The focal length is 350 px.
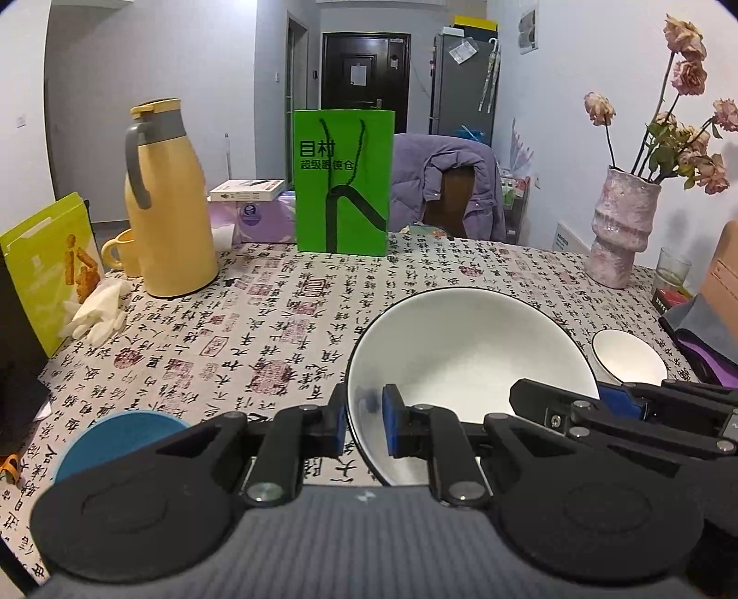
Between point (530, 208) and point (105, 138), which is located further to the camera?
point (105, 138)

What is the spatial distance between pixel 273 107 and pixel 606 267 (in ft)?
10.38

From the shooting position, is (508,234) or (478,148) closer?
(478,148)

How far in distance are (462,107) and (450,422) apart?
10.612 feet

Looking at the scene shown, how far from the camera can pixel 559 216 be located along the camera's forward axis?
1532 millimetres

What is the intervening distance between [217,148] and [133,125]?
263.5 centimetres

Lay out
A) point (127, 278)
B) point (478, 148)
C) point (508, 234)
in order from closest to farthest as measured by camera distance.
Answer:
point (127, 278) → point (478, 148) → point (508, 234)

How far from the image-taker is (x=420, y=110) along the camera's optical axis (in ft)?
13.77

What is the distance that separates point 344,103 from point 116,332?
4821mm

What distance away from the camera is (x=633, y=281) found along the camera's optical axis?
0.63 meters

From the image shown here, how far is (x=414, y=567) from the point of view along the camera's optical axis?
0.134 feet

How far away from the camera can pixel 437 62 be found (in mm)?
2467

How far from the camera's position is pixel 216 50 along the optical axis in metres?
2.06

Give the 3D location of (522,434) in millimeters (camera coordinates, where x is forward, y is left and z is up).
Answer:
(85, -43, -36)

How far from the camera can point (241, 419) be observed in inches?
3.62

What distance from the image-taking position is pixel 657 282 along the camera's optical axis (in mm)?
566

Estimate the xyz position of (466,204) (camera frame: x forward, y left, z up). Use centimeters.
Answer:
(121.9, -37.1, 38.4)

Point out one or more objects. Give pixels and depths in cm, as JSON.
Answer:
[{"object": "large white glazed black-rimmed bowl", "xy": [466, 350], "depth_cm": 18.1}]
